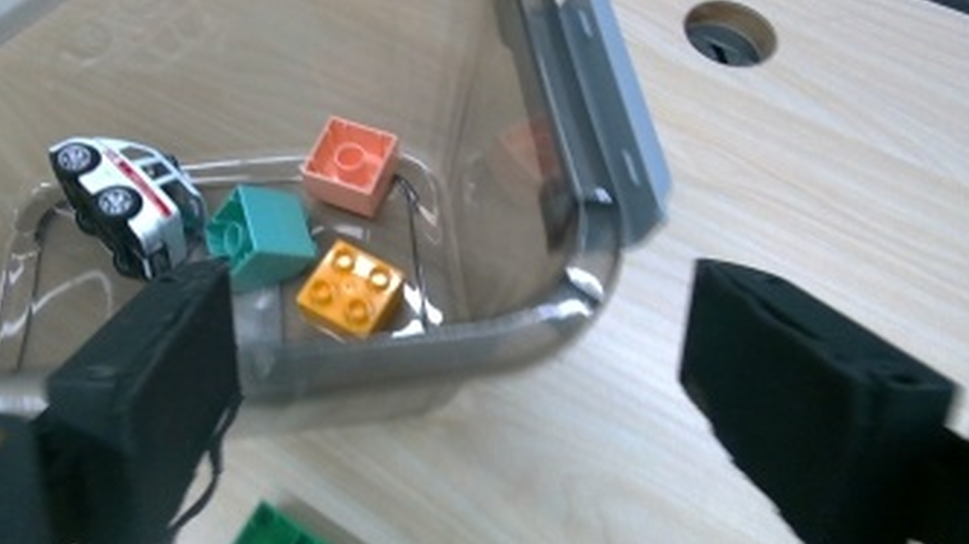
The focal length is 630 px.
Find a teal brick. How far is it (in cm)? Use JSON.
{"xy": [260, 237], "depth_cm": 24.6}
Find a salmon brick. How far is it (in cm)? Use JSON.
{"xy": [350, 167], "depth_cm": 26.6}
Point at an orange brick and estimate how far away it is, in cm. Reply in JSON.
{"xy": [350, 289], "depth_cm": 24.5}
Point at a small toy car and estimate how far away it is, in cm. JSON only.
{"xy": [120, 199], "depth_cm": 23.6}
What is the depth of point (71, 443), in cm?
6.6
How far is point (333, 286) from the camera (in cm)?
24.5
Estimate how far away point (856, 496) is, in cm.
6.7
